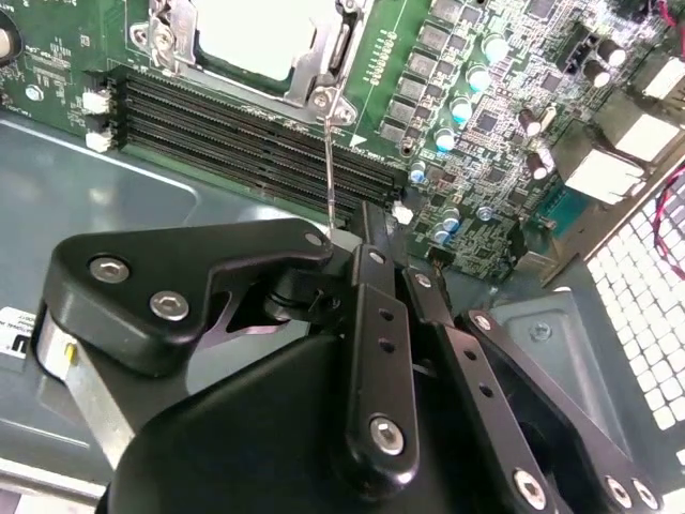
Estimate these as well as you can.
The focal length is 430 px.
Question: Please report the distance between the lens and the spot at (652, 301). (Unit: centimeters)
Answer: approx. 14.3 centimeters

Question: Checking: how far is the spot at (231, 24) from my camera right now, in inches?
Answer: approx. 6.6 inches

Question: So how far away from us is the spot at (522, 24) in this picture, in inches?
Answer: approx. 6.3 inches

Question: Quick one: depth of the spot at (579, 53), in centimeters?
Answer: approx. 15.5 centimeters

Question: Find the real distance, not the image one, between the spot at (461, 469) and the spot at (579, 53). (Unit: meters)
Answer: approx. 0.154 meters

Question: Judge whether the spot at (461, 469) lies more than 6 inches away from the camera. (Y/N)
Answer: N

